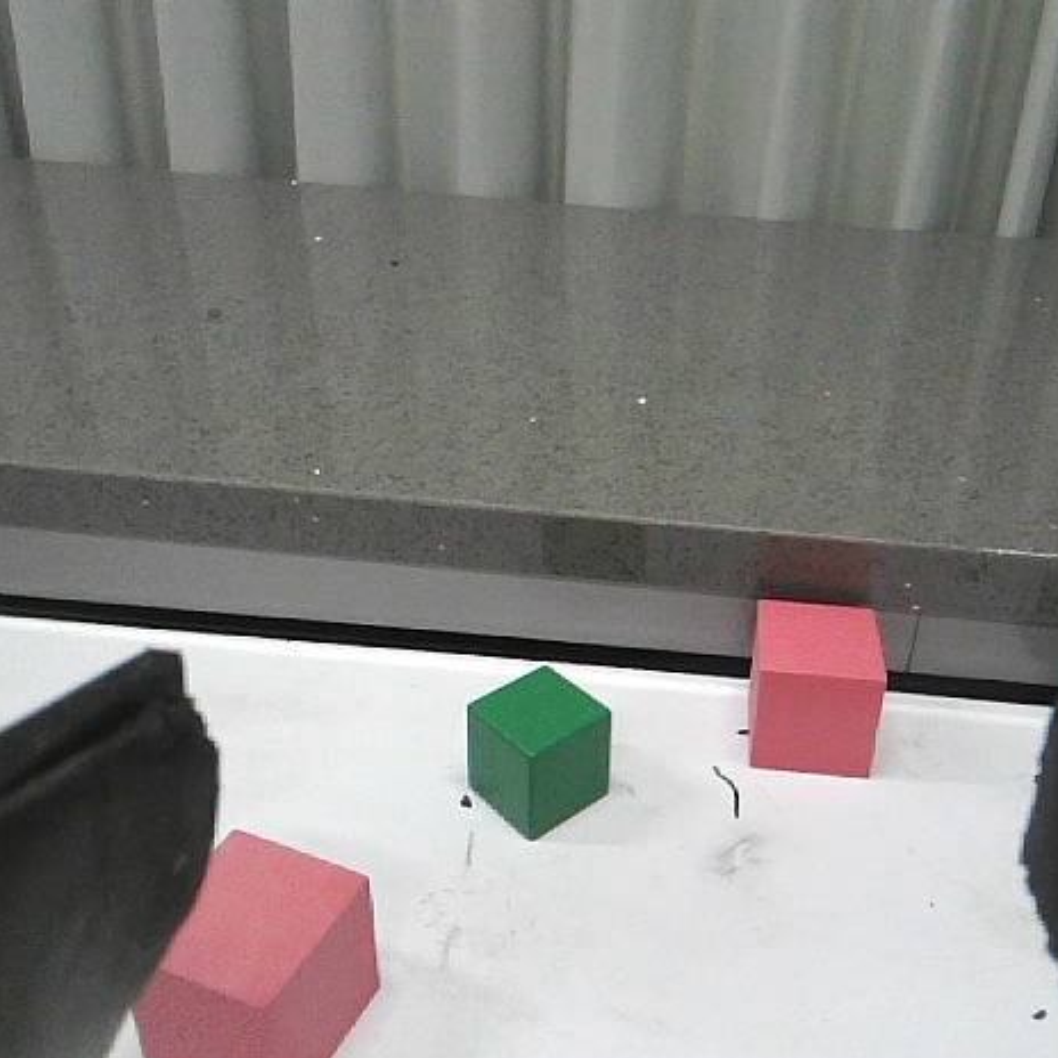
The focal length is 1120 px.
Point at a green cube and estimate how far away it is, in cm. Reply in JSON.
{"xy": [539, 749], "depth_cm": 48.2}
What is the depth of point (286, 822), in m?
0.50
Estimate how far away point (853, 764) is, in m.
0.55
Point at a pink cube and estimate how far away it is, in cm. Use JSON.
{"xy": [267, 961], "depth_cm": 36.8}
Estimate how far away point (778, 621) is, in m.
0.56
